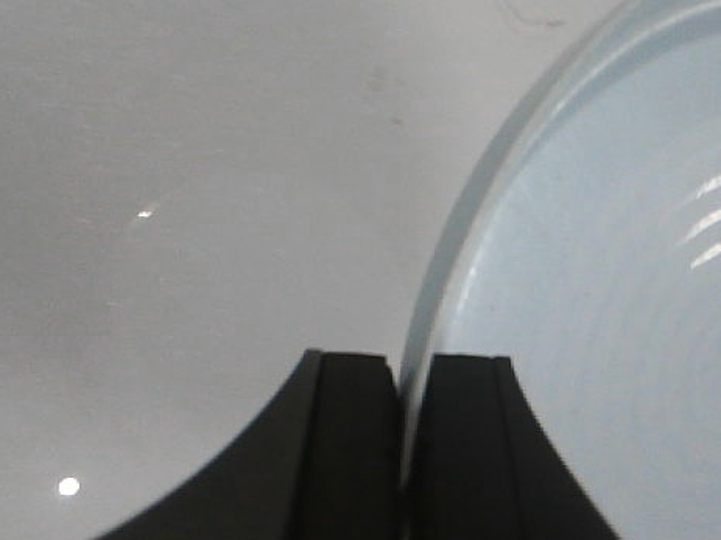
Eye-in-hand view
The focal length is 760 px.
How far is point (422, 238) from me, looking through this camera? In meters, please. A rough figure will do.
Its depth is about 0.30 m.
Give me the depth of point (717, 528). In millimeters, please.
The depth is 165 mm.
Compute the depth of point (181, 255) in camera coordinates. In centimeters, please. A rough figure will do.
Roughly 26 cm.
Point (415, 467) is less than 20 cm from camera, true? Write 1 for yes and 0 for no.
1
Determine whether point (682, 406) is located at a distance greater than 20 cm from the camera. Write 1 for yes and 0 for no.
0
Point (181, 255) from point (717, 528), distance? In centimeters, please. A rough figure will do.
Around 18 cm, point to point.
